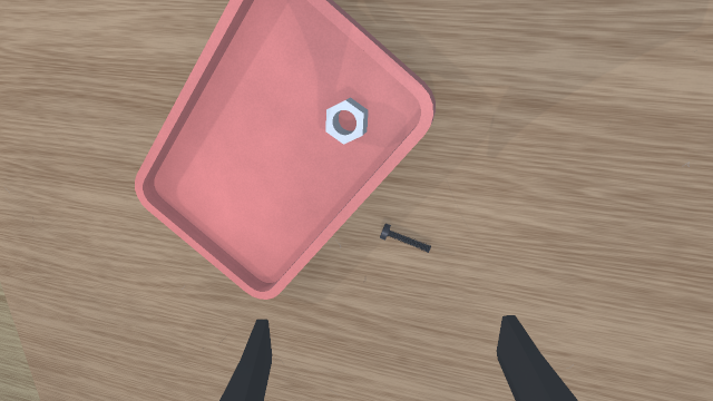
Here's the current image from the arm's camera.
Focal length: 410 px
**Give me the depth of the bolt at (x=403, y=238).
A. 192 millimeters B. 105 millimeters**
A

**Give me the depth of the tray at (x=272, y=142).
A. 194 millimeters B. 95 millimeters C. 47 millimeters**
A

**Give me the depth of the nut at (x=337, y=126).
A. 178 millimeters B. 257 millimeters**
A

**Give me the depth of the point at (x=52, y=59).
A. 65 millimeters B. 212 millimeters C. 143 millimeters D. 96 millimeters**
B

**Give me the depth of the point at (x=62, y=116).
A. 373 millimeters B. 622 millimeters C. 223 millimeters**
C

